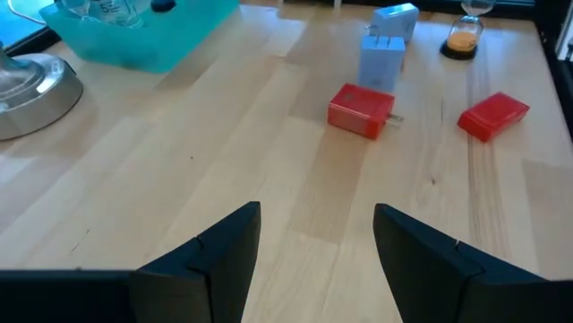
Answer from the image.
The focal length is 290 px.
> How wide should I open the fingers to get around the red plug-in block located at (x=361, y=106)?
0.057 m
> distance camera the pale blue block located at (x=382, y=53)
0.309 m
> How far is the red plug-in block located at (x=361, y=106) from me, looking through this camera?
0.291 m
